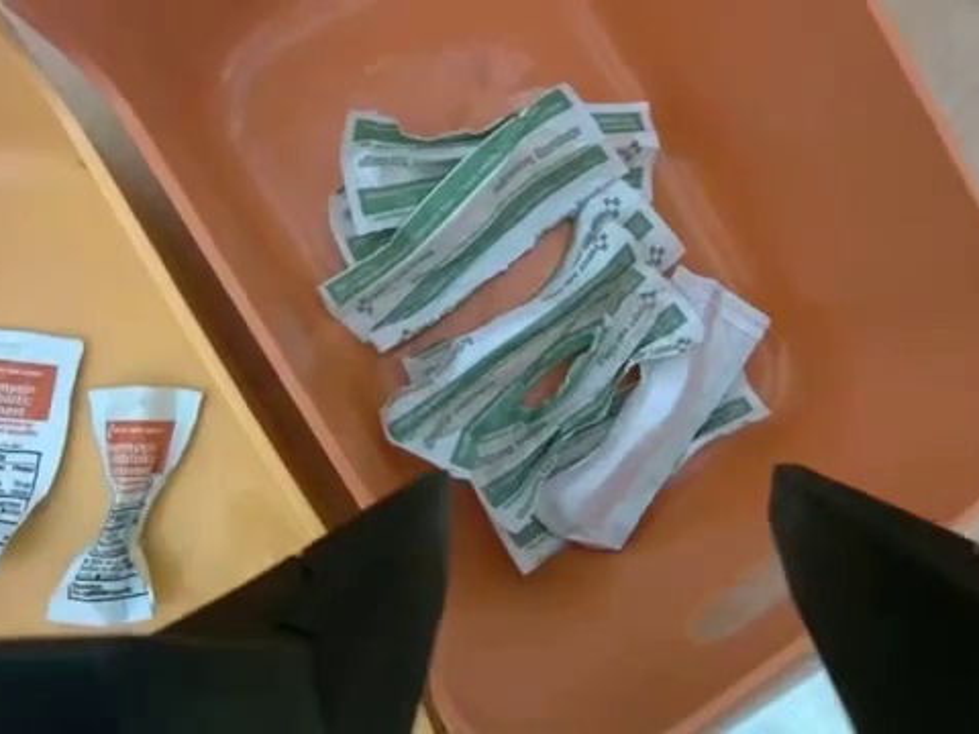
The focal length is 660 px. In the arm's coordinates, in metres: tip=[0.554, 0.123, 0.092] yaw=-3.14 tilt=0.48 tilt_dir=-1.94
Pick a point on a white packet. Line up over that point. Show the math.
White packet: pixel (13, 368)
Where the gripper would land: (534, 469)
Gap right in the picture ≈ -0.136 m
Gap up in the picture ≈ 0.026 m
Picture right, in the arm's axes = (cos(yaw), sin(yaw)) = (cos(-3.14), sin(-3.14)) = (-1.000, -0.002)
Picture up, in the arm's axes = (-sin(yaw), cos(yaw)) = (0.002, -1.000)
Move = gap right · picture right + gap up · picture up = -0.136 · (-1.000, -0.002) + 0.026 · (0.002, -1.000) = (0.136, -0.026) m
Goal = tip + move = (0.554, 0.123) + (0.136, -0.026) = (0.690, 0.097) m
Distance to move = √(0.136² + (-0.026)²) = 0.138 m
Lined up before moving (within 0.02 m)? 0.138 ≥ 0.02, so no
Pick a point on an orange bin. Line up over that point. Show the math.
Orange bin: pixel (822, 211)
Where the gripper would land: (534, 469)
Gap right in the picture ≈ 0.065 m
Gap up in the picture ≈ 0.064 m
Picture right, in the arm's axes = (cos(yaw), sin(yaw)) = (cos(-3.14), sin(-3.14)) = (-1.000, -0.002)
Picture up, in the arm's axes = (-sin(yaw), cos(yaw)) = (0.002, -1.000)
Move = gap right · picture right + gap up · picture up = 0.065 · (-1.000, -0.002) + 0.064 · (0.002, -1.000) = (-0.065, -0.064) m
Goal = tip + move = (0.554, 0.123) + (-0.065, -0.064) = (0.489, 0.059) m
Distance to move = √((-0.065)² + (-0.064)²) = 0.091 m
Lined up before moving (within 0.02 m)? 0.091 ≥ 0.02, so no
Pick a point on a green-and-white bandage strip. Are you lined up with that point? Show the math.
Green-and-white bandage strip: pixel (543, 164)
Where the gripper would land: (534, 469)
Gap right in the picture ≈ -0.001 m
Gap up in the picture ≈ 0.080 m
Picture right, in the arm's axes = (cos(yaw), sin(yaw)) = (cos(-3.14), sin(-3.14)) = (-1.000, -0.002)
Picture up, in the arm's axes = (-sin(yaw), cos(yaw)) = (0.002, -1.000)
Move = gap right · picture right + gap up · picture up = -0.001 · (-1.000, -0.002) + 0.080 · (0.002, -1.000) = (0.001, -0.080) m
Goal = tip + move = (0.554, 0.123) + (0.001, -0.080) = (0.555, 0.043) m
Distance to move = √(0.001² + (-0.080)²) = 0.080 m
Lined up (within 0.02 m)? 0.080 ≥ 0.02, so no
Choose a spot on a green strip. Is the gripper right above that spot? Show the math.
Green strip: pixel (592, 155)
Where the gripper would land: (534, 469)
Gap right in the picture ≈ 0.012 m
Gap up in the picture ≈ 0.082 m
Picture right, in the arm's axes = (cos(yaw), sin(yaw)) = (cos(-3.14), sin(-3.14)) = (-1.000, -0.002)
Picture up, in the arm's axes = (-sin(yaw), cos(yaw)) = (0.002, -1.000)
Move = gap right · picture right + gap up · picture up = 0.012 · (-1.000, -0.002) + 0.082 · (0.002, -1.000) = (-0.012, -0.082) m
Goal = tip + move = (0.554, 0.123) + (-0.012, -0.082) = (0.542, 0.041) m
Distance to move = √((-0.012)² + (-0.082)²) = 0.083 m
Lined up (within 0.02 m)? 0.083 ≥ 0.02, so no
